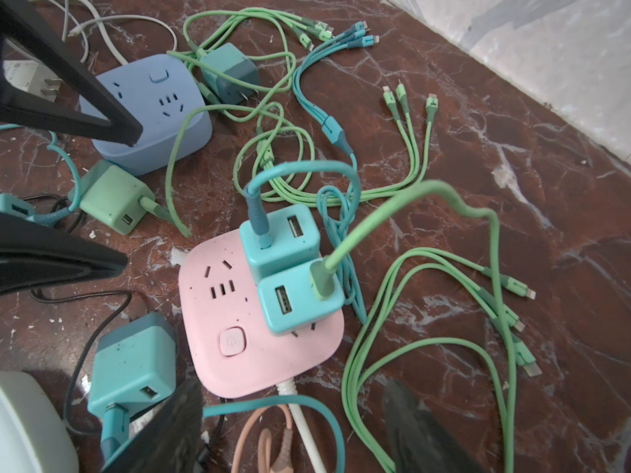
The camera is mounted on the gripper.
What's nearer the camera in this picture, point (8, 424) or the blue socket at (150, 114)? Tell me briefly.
That's point (8, 424).
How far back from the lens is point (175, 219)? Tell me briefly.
Roughly 17.2 cm from the viewpoint.
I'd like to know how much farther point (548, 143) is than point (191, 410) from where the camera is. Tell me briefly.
Something like 20.4 cm.
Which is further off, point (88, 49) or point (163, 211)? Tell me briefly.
I think point (88, 49).
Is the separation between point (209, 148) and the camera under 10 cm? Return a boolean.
false
